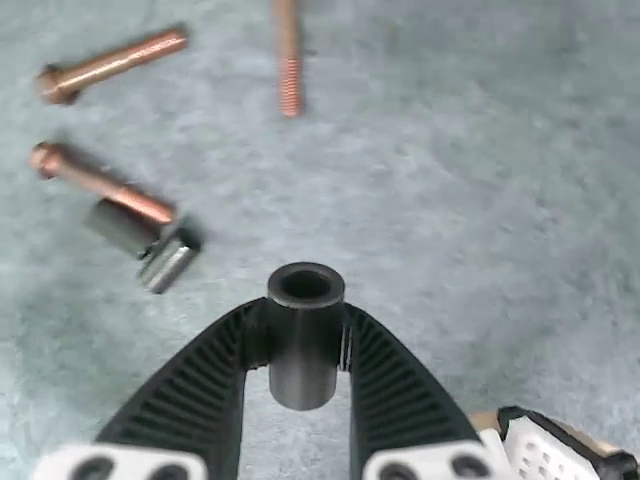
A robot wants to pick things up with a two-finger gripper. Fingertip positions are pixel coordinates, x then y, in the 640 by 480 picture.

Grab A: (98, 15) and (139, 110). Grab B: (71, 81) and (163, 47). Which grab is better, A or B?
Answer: A

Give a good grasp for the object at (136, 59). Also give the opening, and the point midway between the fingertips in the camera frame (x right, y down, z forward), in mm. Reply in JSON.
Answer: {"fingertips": [[106, 30], [130, 98]], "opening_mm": 33, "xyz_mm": [-104, -86, 222]}

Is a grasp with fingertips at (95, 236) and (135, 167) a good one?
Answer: Yes

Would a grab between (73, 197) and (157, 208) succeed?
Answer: No

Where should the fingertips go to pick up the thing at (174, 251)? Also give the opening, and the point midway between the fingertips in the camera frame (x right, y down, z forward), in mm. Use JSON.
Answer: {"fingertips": [[106, 248], [158, 176]], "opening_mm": 53, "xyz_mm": [-106, -14, 241]}

